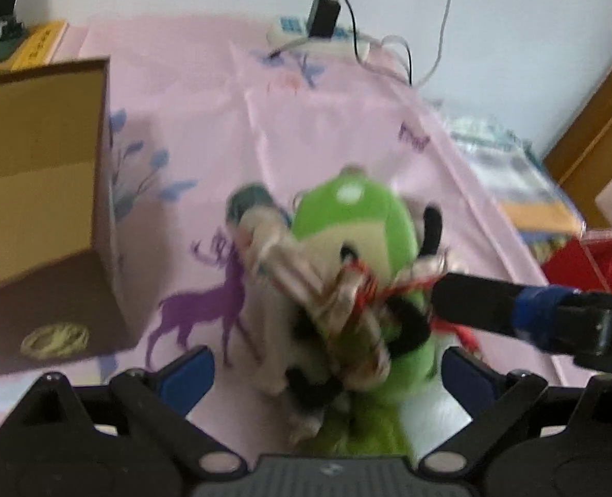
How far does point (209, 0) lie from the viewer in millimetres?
537

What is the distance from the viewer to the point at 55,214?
27.6 centimetres

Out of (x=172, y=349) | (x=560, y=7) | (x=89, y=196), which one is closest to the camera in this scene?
(x=172, y=349)

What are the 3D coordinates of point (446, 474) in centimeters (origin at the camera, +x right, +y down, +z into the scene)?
(2.3, 3.8, 5.4)

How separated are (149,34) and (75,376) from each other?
501 millimetres

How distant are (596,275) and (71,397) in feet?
1.85

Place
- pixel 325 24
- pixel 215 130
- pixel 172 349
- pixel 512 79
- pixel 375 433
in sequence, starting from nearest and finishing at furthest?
1. pixel 375 433
2. pixel 172 349
3. pixel 215 130
4. pixel 325 24
5. pixel 512 79

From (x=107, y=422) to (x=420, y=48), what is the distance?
0.86 meters

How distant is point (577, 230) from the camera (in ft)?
2.01

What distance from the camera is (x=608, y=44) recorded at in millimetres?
775

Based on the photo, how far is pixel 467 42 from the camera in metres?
0.74

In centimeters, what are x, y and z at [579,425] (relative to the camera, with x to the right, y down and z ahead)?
(5.6, 3.7, 5.8)

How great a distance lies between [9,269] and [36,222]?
0.162 ft

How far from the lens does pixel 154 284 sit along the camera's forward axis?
268 millimetres

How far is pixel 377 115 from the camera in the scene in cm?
48.3

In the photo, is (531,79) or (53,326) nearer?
(53,326)

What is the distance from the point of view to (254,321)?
0.27 meters

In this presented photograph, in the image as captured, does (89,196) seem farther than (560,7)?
No

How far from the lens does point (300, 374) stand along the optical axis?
17.6cm

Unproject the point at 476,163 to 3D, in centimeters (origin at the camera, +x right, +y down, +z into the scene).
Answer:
(31.9, -16.3, 66.2)

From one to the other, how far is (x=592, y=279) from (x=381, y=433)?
424 mm

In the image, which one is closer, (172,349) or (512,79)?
(172,349)

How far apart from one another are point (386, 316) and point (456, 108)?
845 millimetres
